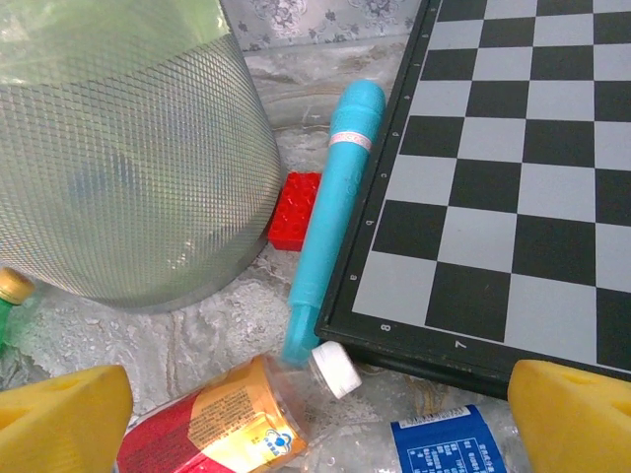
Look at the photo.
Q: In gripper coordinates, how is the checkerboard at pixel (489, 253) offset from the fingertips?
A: Right by 0.098 meters, down by 0.030 meters and forward by 0.124 meters.
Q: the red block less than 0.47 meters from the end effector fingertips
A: Yes.
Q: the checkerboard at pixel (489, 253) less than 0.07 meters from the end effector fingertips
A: No.
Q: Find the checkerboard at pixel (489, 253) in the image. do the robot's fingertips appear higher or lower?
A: Lower.
